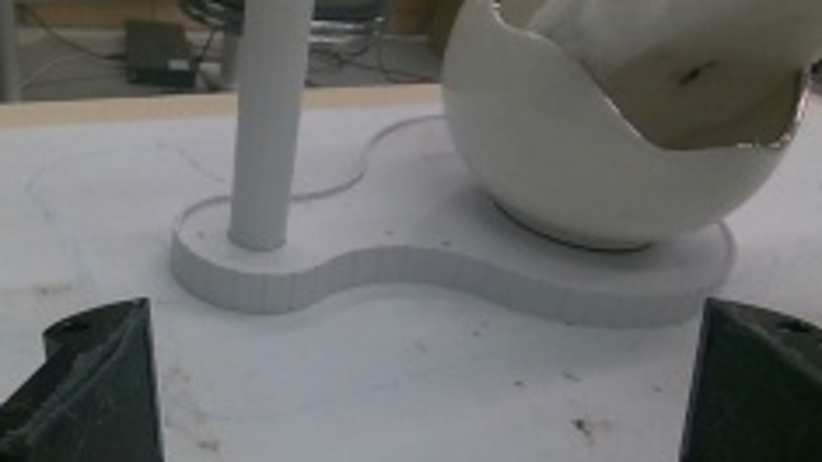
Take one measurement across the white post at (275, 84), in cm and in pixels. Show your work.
Physical size ≈ 1.9 cm
Opposite edges: (239, 80), (302, 87)
Size in the image = sqrt((302 - 239)^2 + (87 - 80)^2) = 63 px
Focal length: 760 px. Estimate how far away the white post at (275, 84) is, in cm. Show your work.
Distance = focal length * physical size / size in the image = 760 * 1.9 / 63 = 22.9 cm
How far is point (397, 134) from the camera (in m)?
0.371
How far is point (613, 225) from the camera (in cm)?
27.7
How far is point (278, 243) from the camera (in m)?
0.263
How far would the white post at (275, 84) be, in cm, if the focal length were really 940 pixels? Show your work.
Distance = focal length * physical size / size in the image = 940 * 1.9 / 63 = 28.3 cm
